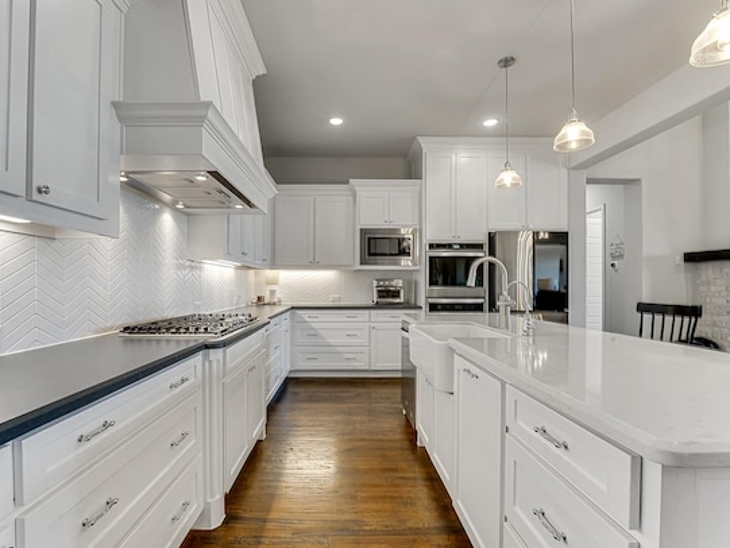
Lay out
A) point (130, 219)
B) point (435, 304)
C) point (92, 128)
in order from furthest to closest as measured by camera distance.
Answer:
point (435, 304)
point (130, 219)
point (92, 128)

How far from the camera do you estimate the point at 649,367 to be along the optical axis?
1.20 metres

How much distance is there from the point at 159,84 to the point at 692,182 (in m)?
6.08

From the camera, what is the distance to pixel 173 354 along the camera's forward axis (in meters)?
1.42

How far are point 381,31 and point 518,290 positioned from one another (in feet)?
10.4

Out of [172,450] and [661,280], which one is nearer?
[172,450]

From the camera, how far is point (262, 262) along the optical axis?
4.25 meters

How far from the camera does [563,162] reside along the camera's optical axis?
4703 mm

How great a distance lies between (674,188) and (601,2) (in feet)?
12.4

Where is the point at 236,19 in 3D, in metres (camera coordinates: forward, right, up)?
(2.31, -0.83, 1.63)

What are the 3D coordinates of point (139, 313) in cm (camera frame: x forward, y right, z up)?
(221, -140, -25)

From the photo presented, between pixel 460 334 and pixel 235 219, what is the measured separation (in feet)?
6.85

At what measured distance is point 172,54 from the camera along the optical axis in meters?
1.71

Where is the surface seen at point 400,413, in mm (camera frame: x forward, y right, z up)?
(3424, 310, -1279)

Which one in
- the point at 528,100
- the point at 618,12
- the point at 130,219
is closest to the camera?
the point at 130,219

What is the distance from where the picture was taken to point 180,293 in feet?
9.00

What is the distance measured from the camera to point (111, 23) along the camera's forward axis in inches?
61.0

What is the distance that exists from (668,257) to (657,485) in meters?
5.81

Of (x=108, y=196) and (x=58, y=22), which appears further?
(x=108, y=196)

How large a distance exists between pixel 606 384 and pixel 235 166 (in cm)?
200

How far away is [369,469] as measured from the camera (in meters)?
2.39

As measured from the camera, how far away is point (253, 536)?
5.75 ft

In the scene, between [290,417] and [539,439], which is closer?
[539,439]
